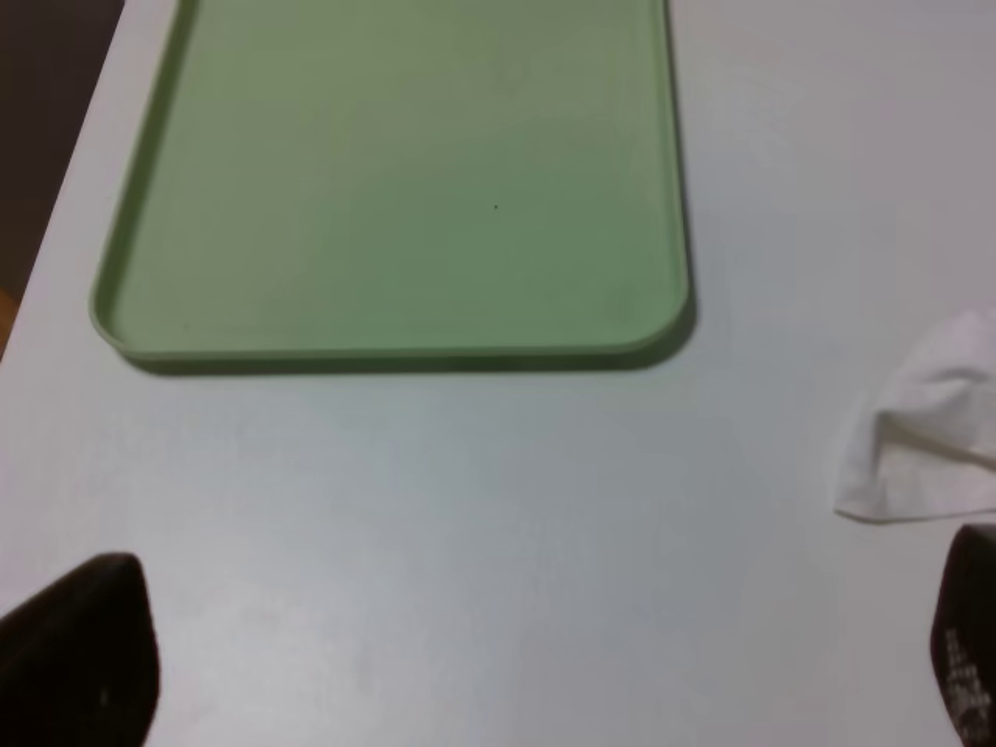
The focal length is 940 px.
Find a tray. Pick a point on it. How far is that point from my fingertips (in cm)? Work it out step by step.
Where the fingertips would meet: at (533, 608), depth ≈ 12.4 cm
Tray: at (391, 187), depth ≈ 41.8 cm
Ahead = object depth − fingertip depth = 41.8 − 12.4 = 29.4 cm
Right of the fingertips ≈ -5.5 cm
Down from the fingertips ≈ -11.5 cm
Total distance = √(ahead² + right² + down²) = √(29.4² + (-5.5)² + (-11.5)²) = 32.0 cm
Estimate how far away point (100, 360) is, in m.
0.387
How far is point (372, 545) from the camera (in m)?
0.344
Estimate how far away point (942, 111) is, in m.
0.427
